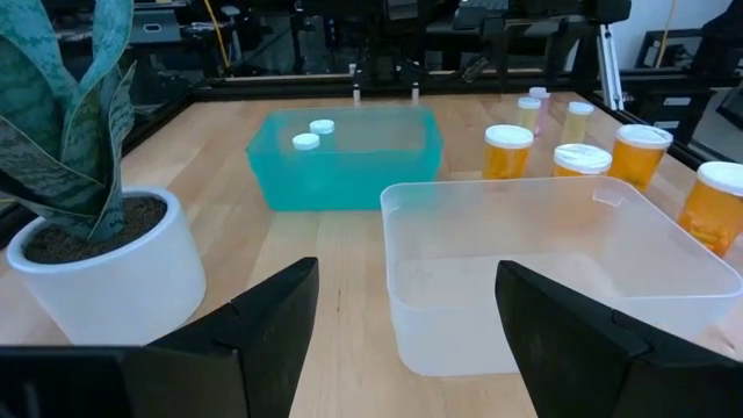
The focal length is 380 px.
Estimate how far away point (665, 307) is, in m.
0.199
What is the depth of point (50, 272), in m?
0.214
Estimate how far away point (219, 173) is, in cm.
47.6
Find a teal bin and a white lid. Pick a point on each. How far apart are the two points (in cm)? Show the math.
Teal bin: pixel (377, 152), depth ≈ 35.0 cm
White lid: pixel (509, 137), depth ≈ 36.8 cm
Gap in the image plane ≈ 13.0 cm
Depth gap = 36.8 − 35.0 = 1.8 cm
Distance = √(gap in the image plane² + depth gap²) = √(13.0² + 1.8²) = 13.1 cm
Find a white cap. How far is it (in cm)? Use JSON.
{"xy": [584, 158], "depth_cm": 32.3}
